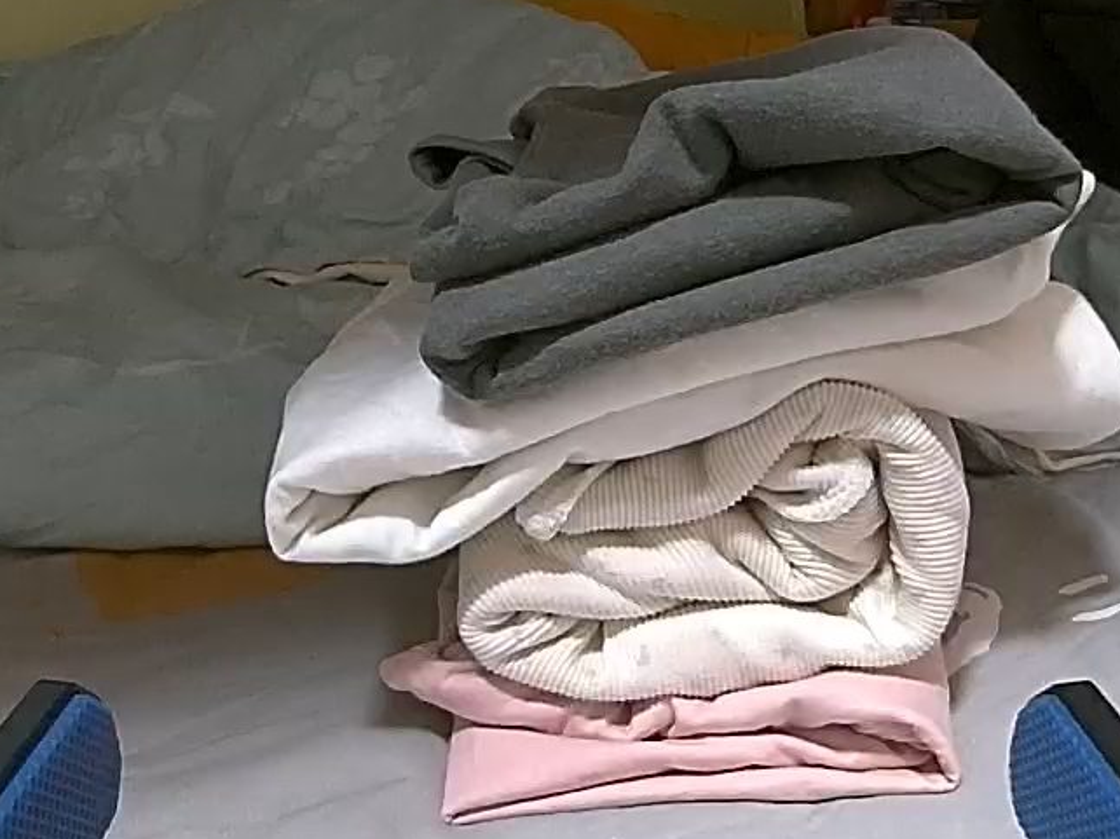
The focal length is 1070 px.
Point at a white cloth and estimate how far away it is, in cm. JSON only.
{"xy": [798, 543], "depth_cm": 26.3}
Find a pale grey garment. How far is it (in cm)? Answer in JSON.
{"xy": [1117, 252], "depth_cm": 51.5}
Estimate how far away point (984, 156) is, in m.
0.23
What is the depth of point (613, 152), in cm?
24.9
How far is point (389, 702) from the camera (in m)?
0.31
